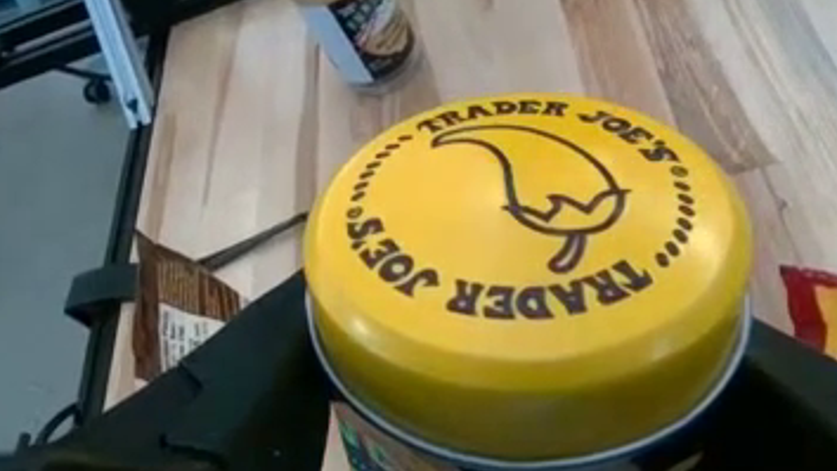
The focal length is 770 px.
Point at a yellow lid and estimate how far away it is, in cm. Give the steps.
Position in the image: (526, 247)
Edges: (308, 278), (745, 278)
Apparent span = 745 - 308 = 437 px
Physical span ~ 4.3 cm
Depth = focal length * physical span / apparent span = 770 * 4.3 / 437 = 7.6 cm
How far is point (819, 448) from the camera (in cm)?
6.4
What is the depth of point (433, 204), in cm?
8.2
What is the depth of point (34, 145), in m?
2.086
